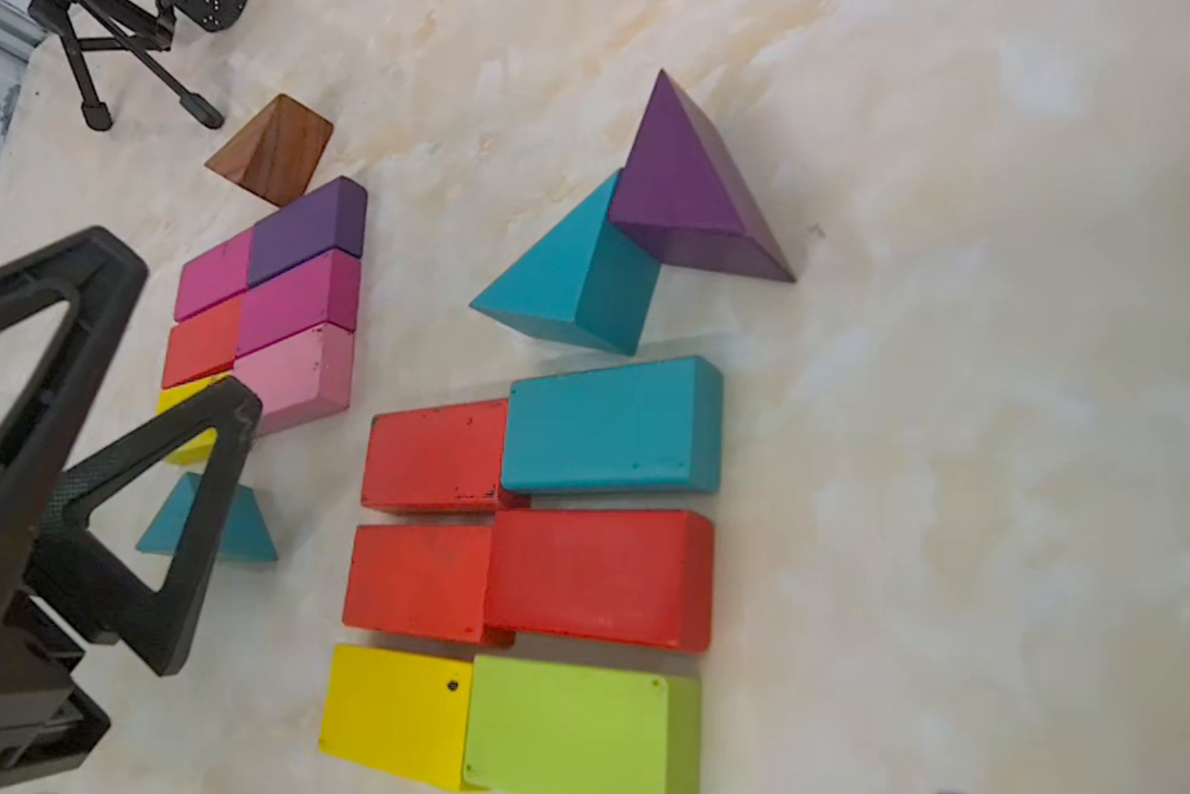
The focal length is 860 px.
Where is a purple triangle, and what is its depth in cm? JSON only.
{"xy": [688, 214], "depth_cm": 21.1}
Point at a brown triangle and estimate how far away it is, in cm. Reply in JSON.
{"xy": [267, 160], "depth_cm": 37.4}
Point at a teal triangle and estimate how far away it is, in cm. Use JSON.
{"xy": [576, 289], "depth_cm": 22.8}
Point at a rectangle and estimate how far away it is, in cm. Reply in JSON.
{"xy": [611, 428], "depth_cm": 22.6}
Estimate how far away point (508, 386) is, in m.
0.28
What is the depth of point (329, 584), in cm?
30.7
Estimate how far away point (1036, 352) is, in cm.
17.9
